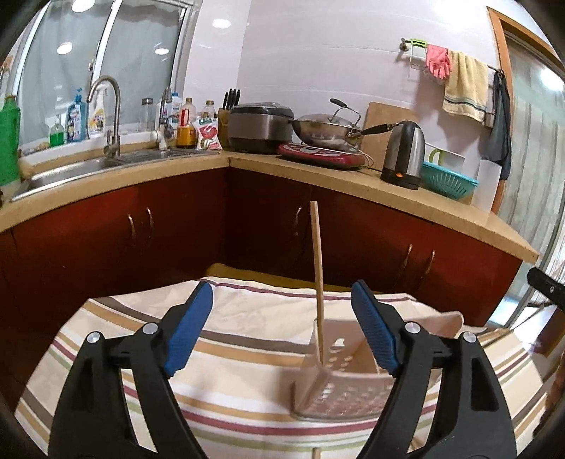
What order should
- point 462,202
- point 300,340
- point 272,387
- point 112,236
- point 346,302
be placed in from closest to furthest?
1. point 272,387
2. point 300,340
3. point 346,302
4. point 112,236
5. point 462,202

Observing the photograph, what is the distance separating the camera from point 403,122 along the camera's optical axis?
57.2 cm

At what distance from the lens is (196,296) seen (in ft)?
0.315

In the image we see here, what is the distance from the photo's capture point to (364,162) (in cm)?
91.8

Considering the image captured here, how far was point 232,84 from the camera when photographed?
4.265 feet

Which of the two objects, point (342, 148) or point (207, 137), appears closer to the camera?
point (342, 148)

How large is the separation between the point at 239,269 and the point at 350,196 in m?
0.365

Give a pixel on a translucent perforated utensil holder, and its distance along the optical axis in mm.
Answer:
(346, 385), 136 mm

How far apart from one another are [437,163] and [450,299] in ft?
1.843

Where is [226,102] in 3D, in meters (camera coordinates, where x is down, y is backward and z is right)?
(-0.685, -1.015, -0.305)

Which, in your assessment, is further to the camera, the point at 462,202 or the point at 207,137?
the point at 207,137

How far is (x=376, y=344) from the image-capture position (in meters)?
0.079

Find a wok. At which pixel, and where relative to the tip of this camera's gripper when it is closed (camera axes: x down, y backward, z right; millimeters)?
(328, 131), offset (-404, -629, 176)

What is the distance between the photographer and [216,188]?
2.601ft

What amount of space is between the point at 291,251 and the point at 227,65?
1366mm

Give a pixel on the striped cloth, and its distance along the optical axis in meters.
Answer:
(230,357), 0.274 meters

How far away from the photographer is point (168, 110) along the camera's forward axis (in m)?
0.921

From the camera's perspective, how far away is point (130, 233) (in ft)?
1.723

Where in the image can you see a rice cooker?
(260, 125)

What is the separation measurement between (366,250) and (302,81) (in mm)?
1069

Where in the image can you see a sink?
(74, 170)

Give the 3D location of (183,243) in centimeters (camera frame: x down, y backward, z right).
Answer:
(5.6, -72.2, -35.5)
